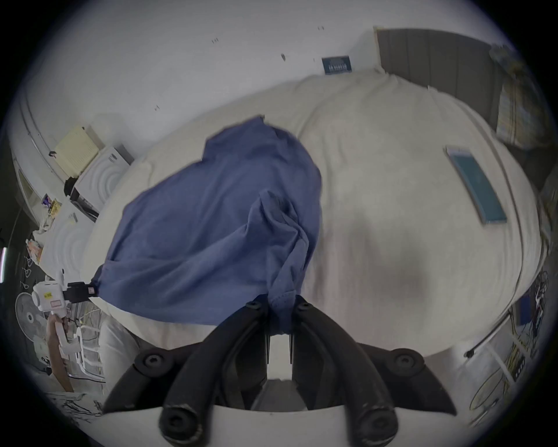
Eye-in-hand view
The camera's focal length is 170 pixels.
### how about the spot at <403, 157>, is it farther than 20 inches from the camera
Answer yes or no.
no

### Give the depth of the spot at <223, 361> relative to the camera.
1.7 inches

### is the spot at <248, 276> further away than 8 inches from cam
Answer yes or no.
no

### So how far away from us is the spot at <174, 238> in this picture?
9.3 inches

